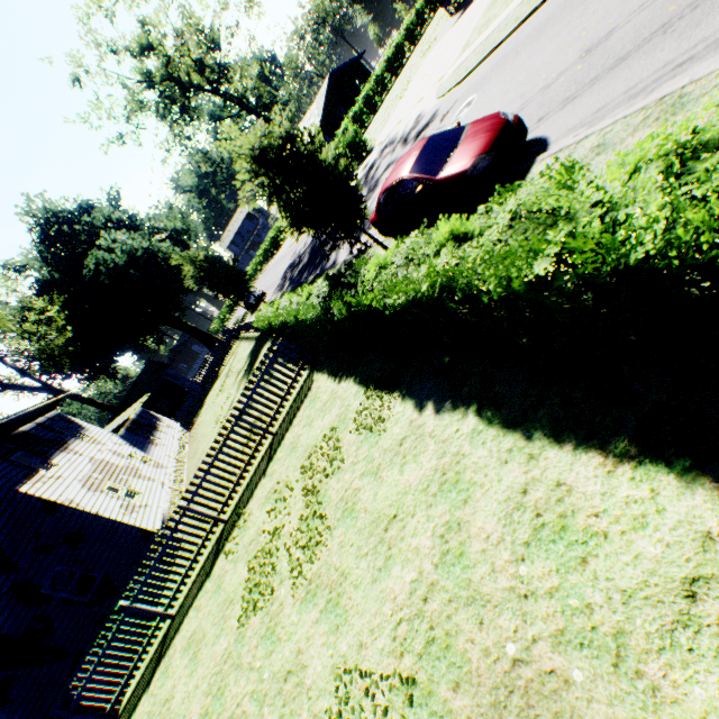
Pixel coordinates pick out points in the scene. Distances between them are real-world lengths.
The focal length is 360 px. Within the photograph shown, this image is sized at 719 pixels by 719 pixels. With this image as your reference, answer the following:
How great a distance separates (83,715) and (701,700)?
15194 mm

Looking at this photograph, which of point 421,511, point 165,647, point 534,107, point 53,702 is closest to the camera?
point 421,511

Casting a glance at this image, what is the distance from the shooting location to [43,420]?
744 inches

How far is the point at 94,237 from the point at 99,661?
47.4 m

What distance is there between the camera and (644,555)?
2.88 metres

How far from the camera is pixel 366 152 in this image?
28938mm

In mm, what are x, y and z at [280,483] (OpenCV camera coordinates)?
(-2119, 3321, 9617)

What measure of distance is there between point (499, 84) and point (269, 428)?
1338 cm

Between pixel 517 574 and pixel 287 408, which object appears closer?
pixel 517 574

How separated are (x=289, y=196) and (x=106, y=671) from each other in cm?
1474

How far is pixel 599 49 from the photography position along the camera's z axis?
24.4 ft

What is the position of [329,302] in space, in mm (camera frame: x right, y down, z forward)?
(-668, -1272, 8062)

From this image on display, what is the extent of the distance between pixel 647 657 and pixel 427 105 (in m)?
22.6

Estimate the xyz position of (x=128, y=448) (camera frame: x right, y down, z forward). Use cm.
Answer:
(-1357, 525, 2112)

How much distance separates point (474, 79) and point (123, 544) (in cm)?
2289

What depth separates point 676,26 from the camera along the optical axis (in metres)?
5.84

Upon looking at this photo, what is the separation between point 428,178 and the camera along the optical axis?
27.5 feet

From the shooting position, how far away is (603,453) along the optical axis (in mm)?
3506

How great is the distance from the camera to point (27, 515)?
41.9 ft

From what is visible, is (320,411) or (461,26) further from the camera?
(461,26)

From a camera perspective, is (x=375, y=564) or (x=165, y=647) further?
(x=165, y=647)

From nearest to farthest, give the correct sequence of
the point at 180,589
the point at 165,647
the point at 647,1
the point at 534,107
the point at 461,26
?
the point at 647,1, the point at 534,107, the point at 165,647, the point at 180,589, the point at 461,26

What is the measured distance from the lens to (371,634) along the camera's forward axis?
15.4 ft
